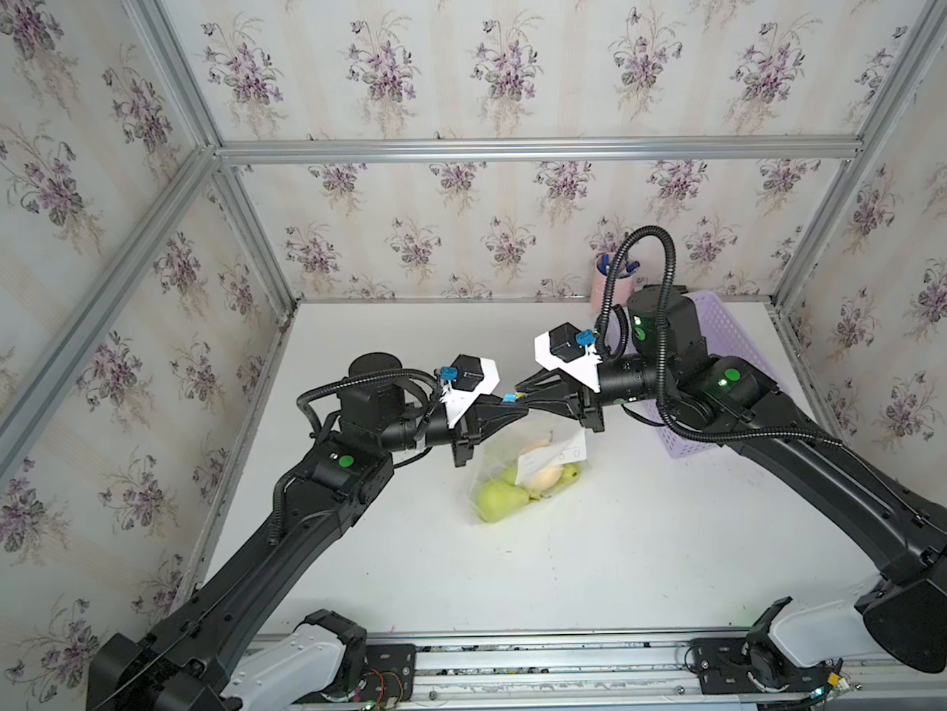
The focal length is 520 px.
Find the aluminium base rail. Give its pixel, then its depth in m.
(394, 675), 0.732 m
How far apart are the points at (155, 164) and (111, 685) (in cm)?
75.7
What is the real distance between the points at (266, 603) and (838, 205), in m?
1.166
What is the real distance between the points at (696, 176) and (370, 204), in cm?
67.0
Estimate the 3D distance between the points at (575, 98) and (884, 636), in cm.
87.5
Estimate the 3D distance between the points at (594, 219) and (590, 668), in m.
0.834
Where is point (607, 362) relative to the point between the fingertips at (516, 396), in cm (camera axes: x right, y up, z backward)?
10.2, 4.3, 6.4
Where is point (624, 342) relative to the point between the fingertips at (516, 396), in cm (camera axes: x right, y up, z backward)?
12.5, 6.5, 4.2
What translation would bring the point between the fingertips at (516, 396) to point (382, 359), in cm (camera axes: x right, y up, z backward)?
-14.7, 4.6, 6.7
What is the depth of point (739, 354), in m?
1.085
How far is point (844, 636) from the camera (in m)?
0.540
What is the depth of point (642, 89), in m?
0.919
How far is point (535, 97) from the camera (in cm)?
93.0
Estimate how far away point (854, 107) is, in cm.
93.3
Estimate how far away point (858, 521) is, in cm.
44.9
